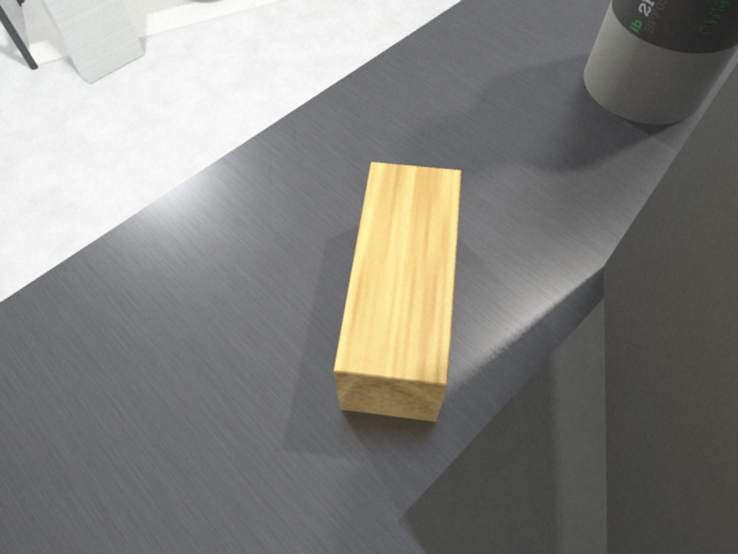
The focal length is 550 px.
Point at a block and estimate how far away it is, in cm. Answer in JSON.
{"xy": [400, 295], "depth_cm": 17.9}
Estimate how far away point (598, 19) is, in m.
0.31
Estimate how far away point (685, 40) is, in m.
0.23
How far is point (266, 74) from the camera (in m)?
1.25
